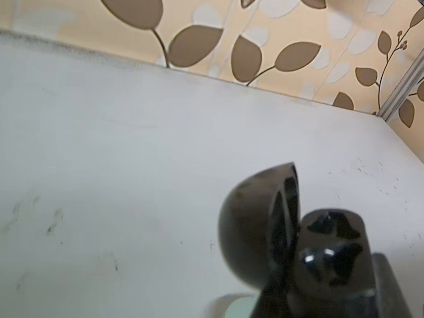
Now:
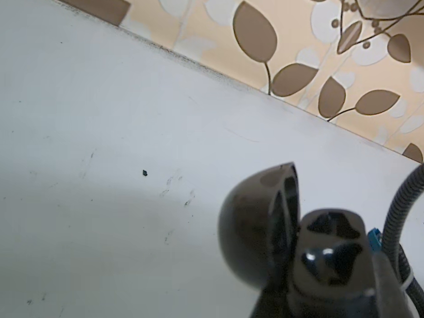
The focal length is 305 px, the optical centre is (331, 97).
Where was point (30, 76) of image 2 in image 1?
out of view
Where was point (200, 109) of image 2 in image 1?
[62, 102]
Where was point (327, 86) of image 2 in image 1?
[238, 46]
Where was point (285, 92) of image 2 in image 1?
[188, 61]
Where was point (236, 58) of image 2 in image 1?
[111, 28]
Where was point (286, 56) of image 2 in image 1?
[178, 18]
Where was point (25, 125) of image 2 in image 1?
out of view
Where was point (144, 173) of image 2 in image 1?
out of view
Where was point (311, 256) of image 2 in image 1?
on the gripper
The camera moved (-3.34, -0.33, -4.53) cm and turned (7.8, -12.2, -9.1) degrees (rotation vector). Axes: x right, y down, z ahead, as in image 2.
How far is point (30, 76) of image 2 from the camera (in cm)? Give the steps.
Same point in image 1: out of view, so can't triangulate
Depth ≈ 31.1 cm
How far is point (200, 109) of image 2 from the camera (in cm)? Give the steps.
Same point in image 1: (62, 102)
Lens distortion: small
With the camera's turn undone = (62, 102) rotated by (-7.8, 12.2, 9.1) degrees = (159, 108)
Shift in x = 159 - 200 = -41 px
Pixels from centre = 159 - 331 = -172 px
Depth = (focal length * move right - pixels from centre * move ahead) / shift = (305 * (-3.34) - (-172) * (-4.53)) / (-41) = (-1018.7 - 779.16) / (-41) = -1797.86 / (-41) = 43.9 cm
